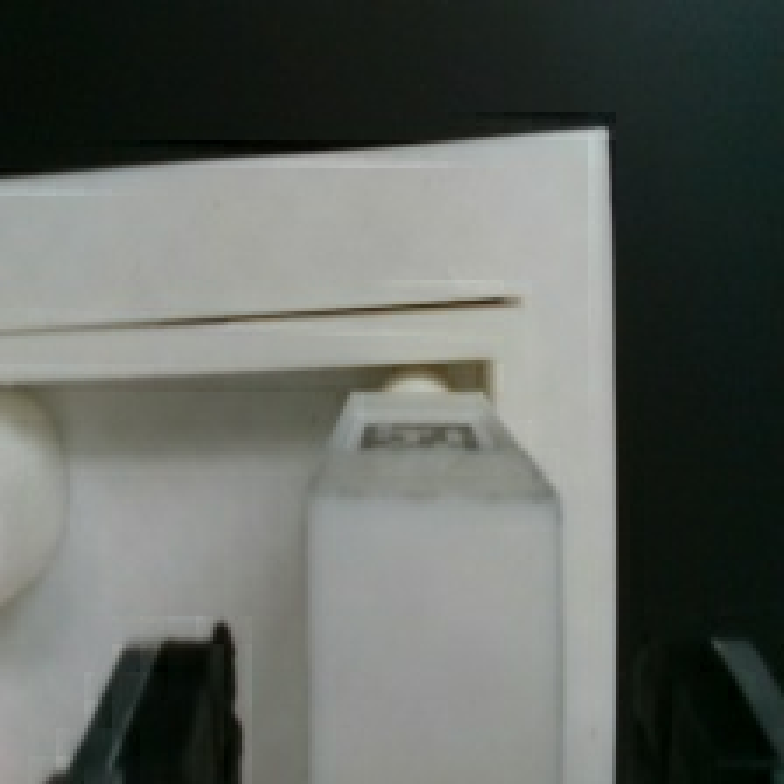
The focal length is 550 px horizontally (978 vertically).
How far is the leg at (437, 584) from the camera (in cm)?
6.4
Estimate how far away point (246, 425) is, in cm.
15.4
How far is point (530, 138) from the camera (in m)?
0.122
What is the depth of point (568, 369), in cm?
12.5
